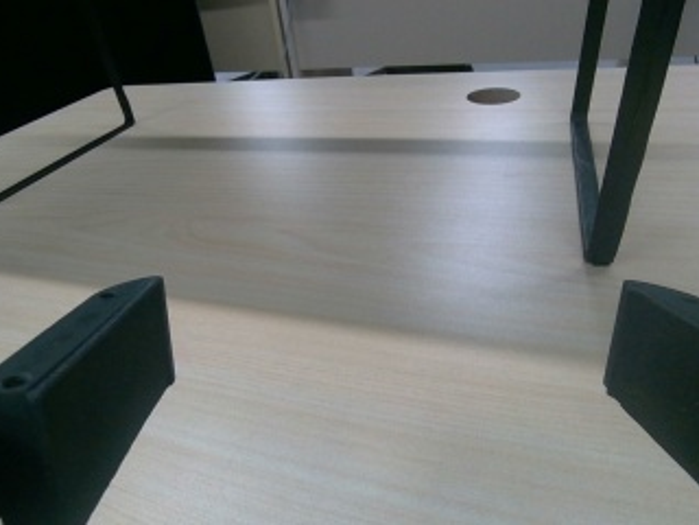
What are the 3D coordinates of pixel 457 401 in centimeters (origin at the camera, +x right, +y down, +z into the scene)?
(5.0, 6.4, 22.0)

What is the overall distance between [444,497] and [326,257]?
178 millimetres

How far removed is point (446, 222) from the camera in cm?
34.1

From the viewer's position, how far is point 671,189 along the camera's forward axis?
0.34 m

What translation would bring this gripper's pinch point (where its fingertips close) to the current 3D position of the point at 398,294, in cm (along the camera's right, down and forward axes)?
(2.2, 1.0, 17.4)

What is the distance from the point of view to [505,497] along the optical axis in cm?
18.2

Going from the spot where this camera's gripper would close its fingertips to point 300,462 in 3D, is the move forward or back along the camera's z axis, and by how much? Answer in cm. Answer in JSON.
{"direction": "forward", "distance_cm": 9.2}

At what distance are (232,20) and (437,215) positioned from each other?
1434 millimetres

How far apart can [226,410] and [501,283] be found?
170 mm

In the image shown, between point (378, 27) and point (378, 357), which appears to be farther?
point (378, 27)

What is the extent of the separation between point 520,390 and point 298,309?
13.2cm

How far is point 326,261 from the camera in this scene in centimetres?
32.2

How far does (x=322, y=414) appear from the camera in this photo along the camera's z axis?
0.733 ft

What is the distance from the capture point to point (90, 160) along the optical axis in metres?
0.52

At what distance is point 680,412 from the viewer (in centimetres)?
8.0

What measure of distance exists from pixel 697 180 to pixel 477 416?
27.0cm

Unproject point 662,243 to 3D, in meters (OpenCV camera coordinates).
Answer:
(0.193, -0.011, 0.293)

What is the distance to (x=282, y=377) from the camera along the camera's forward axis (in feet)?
0.80

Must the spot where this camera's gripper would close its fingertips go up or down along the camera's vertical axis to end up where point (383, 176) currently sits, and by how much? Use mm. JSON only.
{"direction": "up", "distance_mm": 83}

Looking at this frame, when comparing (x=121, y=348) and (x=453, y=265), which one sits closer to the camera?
(x=121, y=348)

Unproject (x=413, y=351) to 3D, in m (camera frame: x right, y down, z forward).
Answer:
(0.034, 0.046, 0.248)

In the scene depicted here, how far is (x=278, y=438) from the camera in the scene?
21.5 centimetres

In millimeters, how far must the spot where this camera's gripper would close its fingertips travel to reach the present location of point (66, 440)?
69

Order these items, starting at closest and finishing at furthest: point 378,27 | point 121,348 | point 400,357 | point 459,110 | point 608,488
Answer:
point 121,348, point 608,488, point 400,357, point 459,110, point 378,27

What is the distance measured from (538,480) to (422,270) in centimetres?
14.3

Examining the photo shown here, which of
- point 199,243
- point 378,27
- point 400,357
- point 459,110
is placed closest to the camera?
point 400,357

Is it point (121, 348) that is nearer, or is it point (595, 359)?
point (121, 348)
